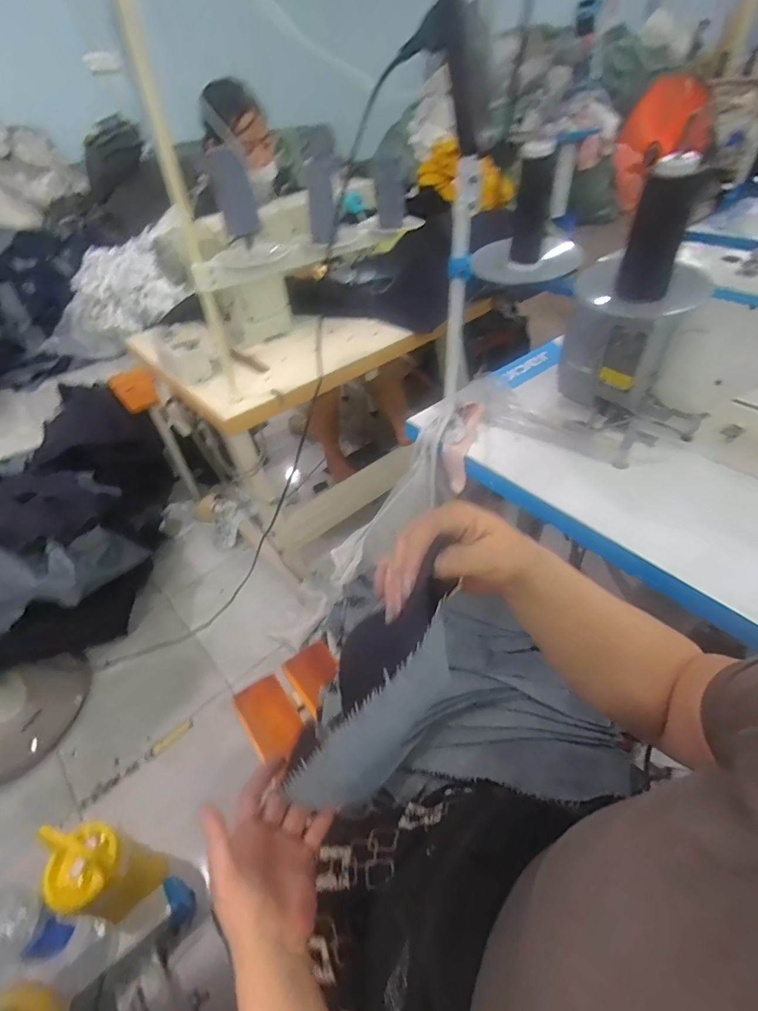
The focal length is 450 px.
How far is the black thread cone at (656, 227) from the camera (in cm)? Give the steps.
Edge pixels: (687, 152), (633, 303)
True span ≈ 15.4 cm
Span in pixels = sqrt((687 - 633)^2 + (303 - 152)^2) = 160 px
Depth = focal length * true span / span in pixels = 450 * 15.4 / 160 = 43.3 cm
